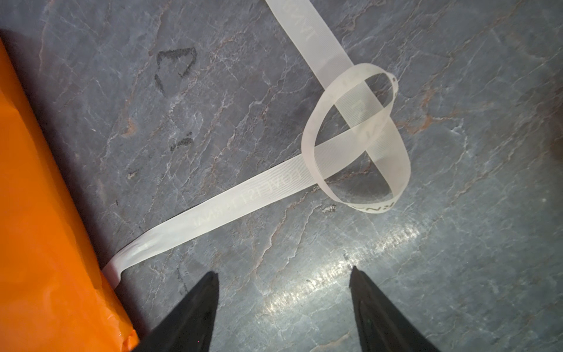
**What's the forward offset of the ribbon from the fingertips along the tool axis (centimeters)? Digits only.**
7.8

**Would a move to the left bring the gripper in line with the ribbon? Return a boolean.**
False

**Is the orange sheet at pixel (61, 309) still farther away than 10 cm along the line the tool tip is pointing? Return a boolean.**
False

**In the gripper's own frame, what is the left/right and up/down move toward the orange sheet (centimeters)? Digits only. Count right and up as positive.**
[-23.1, -12.8]

